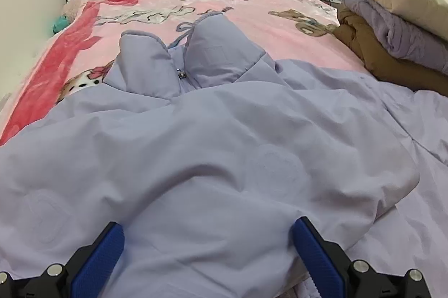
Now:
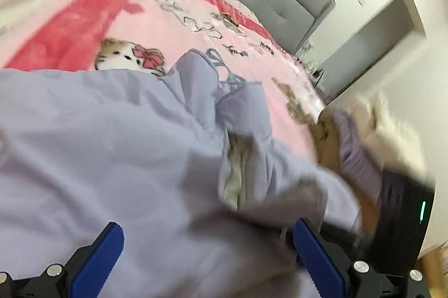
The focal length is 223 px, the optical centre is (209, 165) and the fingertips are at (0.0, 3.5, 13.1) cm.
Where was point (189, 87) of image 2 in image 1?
[125, 70]
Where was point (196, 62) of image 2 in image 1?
[126, 42]
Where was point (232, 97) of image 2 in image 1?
[190, 46]
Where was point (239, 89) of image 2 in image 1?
[191, 32]
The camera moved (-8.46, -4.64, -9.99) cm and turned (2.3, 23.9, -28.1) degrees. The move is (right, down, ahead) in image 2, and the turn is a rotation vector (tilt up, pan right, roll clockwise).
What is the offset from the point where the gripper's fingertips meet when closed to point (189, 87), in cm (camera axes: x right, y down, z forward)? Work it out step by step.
Same point in image 1: (125, 70)
Lens distortion: large, but it mostly cancels out here
Corrected for the turn = (125, 70) rotated by (-2.3, -23.9, 28.1) degrees = (72, 0)
Parallax in x = 72 − 189 = -117 px
Pixels from centre = 72 − 209 = -137 px
Depth = (focal length × move right − pixels from centre × move ahead) / parallax = (223 × (-8.46) − (-137) × (-9.99)) / (-117) = (-1886.58 − 1368.63) / (-117) = -3255.21 / (-117) = 27.8 cm
Right of the camera ≈ -2.7 cm
Down from the camera ≈ -10.2 cm
Offset = (right, down, depth) − fingertips = (-2.7, -10.2, 27.8) − (0.0, 3.5, 13.1) = (-2.7, -13.7, 14.7) cm
Between the fingers? no
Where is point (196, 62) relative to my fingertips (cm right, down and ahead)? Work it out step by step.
Same point in image 1: (126, 42)
Lens distortion: large, but it mostly cancels out here
Corrected for the turn = (126, 42) rotated by (-2.3, -23.9, 28.1) degrees = (91, -25)
Parallax in x = 91 − 196 = -105 px
Pixels from centre = 91 − 209 = -118 px
Depth = (focal length × move right − pixels from centre × move ahead) / parallax = (223 × (-8.46) − (-118) × (-9.99)) / (-105) = (-1886.58 − 1178.82) / (-105) = -3065.4 / (-105) = 29.2 cm
Right of the camera ≈ -1.9 cm
Down from the camera ≈ -14.6 cm
Offset = (right, down, depth) − fingertips = (-1.9, -14.6, 29.2) − (0.0, 3.5, 13.1) = (-1.9, -18.1, 16.1) cm
Between the fingers? no
